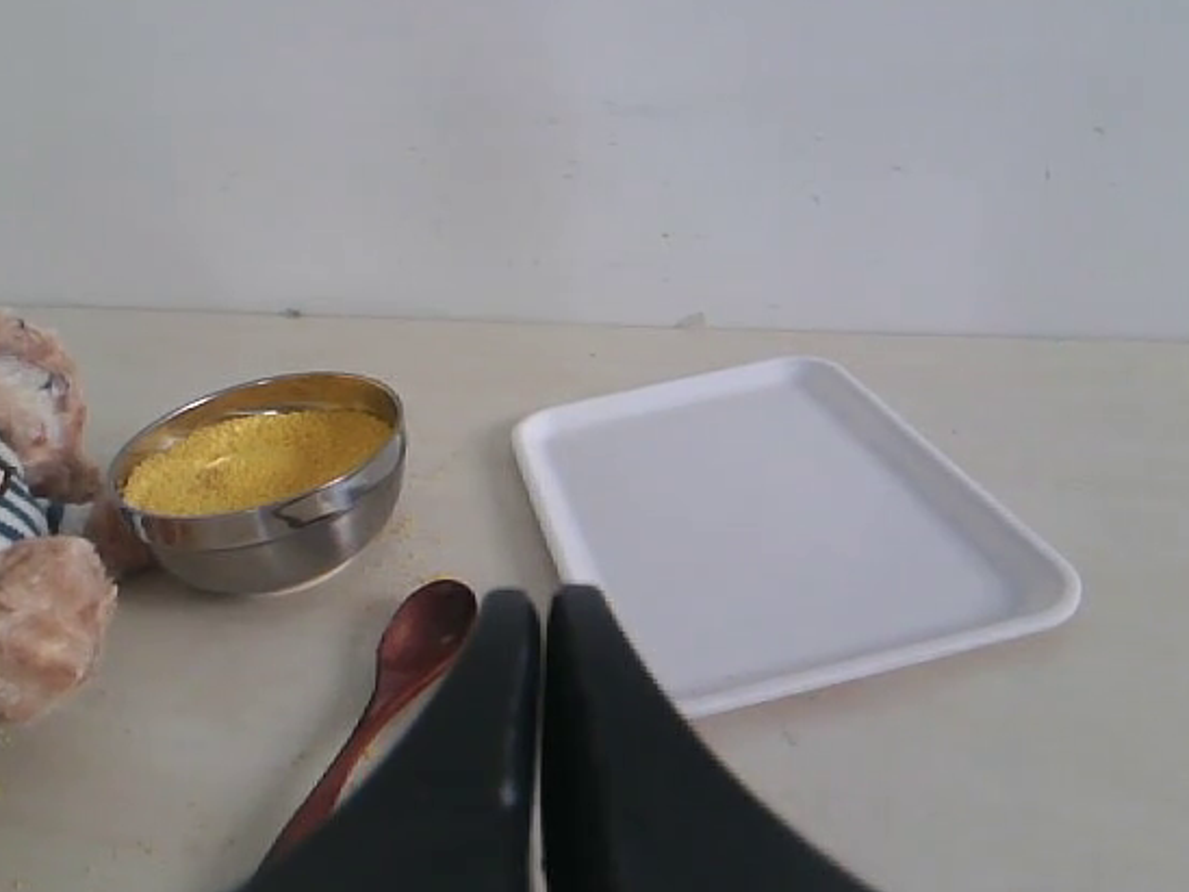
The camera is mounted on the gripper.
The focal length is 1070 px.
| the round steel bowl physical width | 12.5 cm |
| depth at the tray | 49.2 cm |
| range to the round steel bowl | 46.2 cm |
